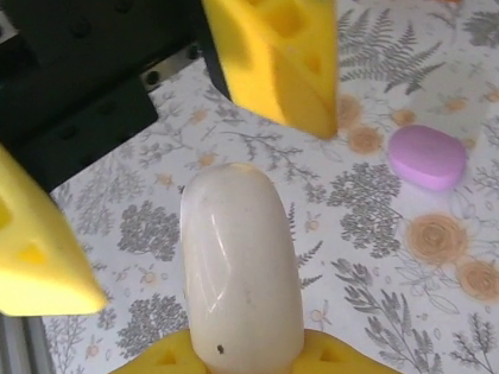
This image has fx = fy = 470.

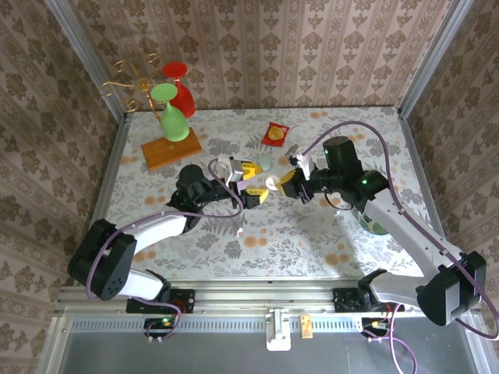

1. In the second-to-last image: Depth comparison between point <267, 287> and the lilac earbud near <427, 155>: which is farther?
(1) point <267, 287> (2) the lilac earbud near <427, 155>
2
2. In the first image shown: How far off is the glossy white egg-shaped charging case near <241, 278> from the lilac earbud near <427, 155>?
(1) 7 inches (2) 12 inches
2
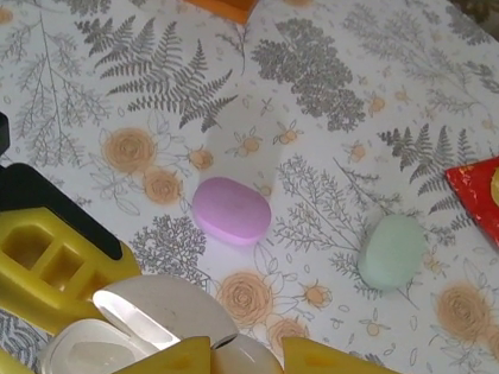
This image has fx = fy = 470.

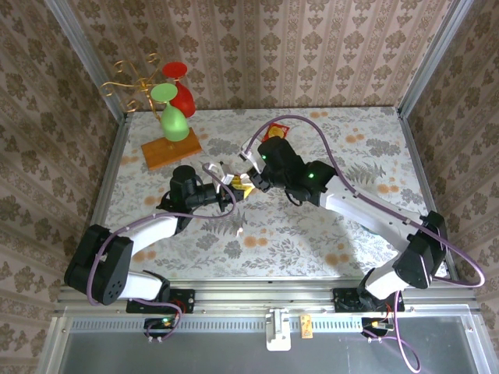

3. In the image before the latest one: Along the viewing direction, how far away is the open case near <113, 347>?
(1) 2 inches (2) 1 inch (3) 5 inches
3
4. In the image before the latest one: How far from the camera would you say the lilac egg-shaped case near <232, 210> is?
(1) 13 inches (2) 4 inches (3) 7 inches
1
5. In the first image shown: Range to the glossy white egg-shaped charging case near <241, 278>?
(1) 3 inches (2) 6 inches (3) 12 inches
1
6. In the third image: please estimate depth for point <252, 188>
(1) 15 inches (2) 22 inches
1
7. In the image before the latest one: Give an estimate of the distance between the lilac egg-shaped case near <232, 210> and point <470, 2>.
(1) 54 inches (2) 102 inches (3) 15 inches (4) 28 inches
3
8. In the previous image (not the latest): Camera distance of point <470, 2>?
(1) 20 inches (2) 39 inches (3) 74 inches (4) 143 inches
1
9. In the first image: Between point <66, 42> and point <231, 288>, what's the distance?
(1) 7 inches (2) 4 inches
2
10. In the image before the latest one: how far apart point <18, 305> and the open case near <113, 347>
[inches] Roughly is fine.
1 inch
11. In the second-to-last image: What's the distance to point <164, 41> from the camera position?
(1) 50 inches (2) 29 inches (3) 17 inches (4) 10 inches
3
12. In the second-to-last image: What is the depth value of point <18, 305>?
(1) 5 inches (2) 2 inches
1
